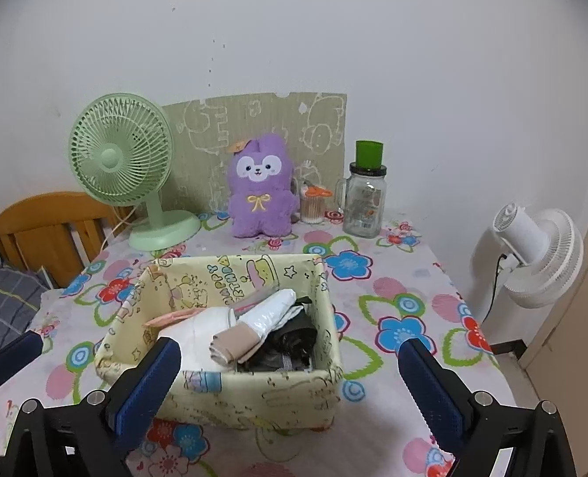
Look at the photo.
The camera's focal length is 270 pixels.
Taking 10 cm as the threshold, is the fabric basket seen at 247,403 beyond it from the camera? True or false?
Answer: true
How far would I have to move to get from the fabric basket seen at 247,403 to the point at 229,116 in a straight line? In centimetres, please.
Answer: 56.6 cm
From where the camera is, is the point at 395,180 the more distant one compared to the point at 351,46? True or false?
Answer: true
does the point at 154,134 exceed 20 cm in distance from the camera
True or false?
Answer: true
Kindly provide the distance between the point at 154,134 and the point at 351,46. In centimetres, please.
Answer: 43.9 cm
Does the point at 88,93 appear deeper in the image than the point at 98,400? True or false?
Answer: true
